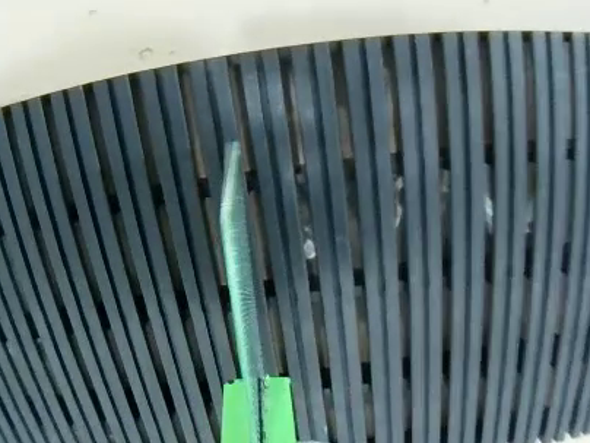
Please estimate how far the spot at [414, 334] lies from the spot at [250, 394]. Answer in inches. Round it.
3
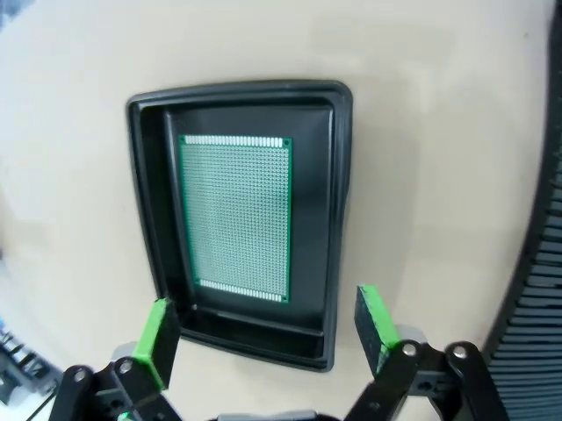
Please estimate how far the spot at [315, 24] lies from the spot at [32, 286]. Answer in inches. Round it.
20
